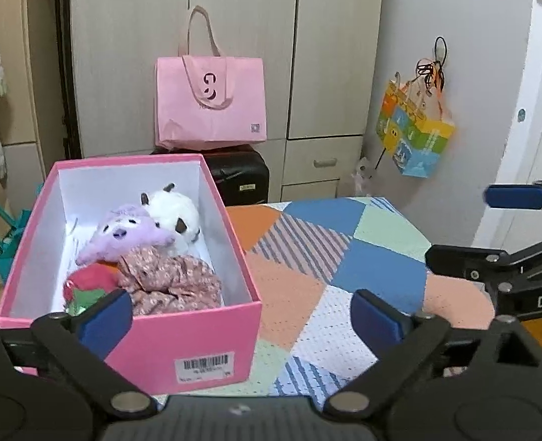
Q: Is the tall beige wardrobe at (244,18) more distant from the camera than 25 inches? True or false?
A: True.
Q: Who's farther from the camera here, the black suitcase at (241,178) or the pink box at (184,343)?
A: The black suitcase.
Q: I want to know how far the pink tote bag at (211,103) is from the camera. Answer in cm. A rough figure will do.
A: Approximately 99 centimeters.
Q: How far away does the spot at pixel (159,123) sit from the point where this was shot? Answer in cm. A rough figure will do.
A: Approximately 95 centimeters.
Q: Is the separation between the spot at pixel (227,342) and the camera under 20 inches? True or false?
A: True.
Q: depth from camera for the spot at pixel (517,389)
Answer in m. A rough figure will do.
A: Approximately 0.06 meters.
